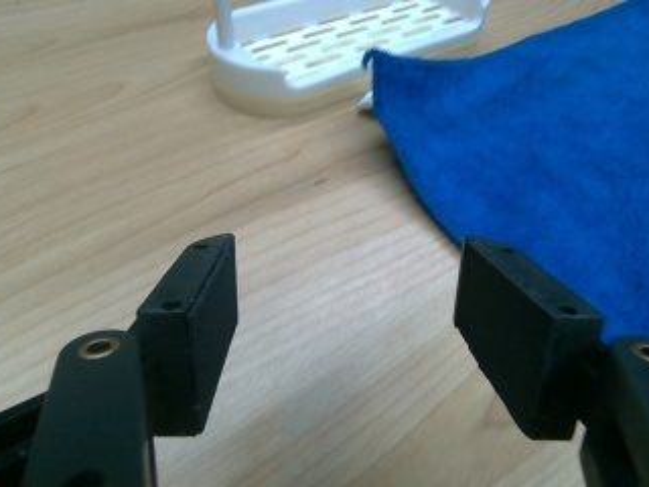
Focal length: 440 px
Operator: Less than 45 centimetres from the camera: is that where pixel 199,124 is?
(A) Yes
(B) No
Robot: (A)
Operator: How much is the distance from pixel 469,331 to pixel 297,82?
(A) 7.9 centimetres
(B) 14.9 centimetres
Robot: (B)
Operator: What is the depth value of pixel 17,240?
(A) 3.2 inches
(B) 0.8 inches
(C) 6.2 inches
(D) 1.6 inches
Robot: (C)
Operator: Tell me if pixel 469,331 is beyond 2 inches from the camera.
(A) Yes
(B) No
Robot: (A)
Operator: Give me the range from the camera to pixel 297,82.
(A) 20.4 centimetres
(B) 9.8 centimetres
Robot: (A)
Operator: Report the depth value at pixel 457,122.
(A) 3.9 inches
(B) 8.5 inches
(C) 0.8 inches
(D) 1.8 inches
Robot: (B)
